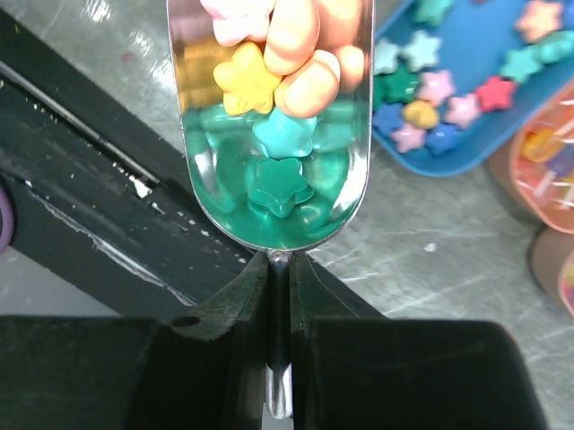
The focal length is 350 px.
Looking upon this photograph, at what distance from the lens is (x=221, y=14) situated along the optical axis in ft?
0.336

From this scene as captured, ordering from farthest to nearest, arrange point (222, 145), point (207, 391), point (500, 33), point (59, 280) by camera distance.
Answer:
1. point (59, 280)
2. point (500, 33)
3. point (222, 145)
4. point (207, 391)

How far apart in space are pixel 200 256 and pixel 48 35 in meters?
0.189

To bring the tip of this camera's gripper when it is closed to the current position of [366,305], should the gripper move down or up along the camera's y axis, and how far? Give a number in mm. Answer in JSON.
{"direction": "down", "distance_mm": 64}

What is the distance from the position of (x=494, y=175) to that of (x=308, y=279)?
20.9 centimetres

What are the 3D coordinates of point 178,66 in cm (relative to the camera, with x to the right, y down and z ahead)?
(-3.5, -4.4, 10.6)

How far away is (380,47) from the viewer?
219mm

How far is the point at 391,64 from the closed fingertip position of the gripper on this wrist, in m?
0.147

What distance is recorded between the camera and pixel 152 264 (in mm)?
297

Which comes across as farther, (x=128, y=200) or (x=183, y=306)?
(x=183, y=306)

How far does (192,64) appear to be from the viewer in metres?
0.107

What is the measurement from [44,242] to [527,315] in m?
0.423

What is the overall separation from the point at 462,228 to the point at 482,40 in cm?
13.8

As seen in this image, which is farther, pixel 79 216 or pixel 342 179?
pixel 79 216

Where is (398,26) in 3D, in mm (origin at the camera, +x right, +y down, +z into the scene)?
(66, -118, 221)

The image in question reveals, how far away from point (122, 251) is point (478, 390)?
0.306 metres

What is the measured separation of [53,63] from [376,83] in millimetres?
224

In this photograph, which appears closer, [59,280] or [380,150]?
[380,150]

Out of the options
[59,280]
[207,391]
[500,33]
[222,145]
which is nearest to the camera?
[207,391]

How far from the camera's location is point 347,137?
116mm

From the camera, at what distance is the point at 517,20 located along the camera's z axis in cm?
22.2

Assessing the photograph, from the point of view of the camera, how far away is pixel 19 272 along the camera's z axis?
29.9cm

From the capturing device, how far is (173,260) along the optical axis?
296 mm

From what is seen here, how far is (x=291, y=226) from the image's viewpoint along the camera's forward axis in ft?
0.403

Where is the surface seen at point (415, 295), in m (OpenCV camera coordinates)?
(0.107, 0.072, 0.309)

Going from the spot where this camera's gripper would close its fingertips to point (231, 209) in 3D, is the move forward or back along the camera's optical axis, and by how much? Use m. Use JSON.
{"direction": "back", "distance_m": 0.027}

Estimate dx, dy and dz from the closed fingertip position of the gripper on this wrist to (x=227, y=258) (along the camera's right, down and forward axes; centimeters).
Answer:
(-5.0, 2.0, 14.7)
